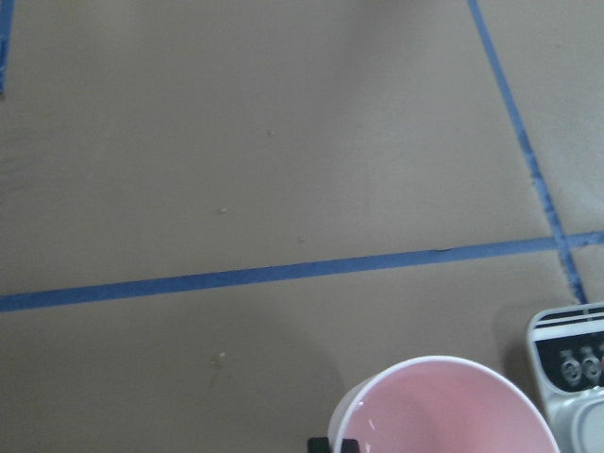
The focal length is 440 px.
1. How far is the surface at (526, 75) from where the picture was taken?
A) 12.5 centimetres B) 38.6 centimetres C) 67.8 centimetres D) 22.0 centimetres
B)
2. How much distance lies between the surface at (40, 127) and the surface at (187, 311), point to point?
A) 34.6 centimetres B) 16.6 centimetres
B)
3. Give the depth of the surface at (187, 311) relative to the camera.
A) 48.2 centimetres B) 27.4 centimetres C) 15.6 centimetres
B)
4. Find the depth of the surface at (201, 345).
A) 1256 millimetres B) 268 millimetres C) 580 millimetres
B)
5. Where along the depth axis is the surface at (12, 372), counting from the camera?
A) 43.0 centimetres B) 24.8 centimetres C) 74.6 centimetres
B)
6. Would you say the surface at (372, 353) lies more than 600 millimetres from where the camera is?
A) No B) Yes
A)
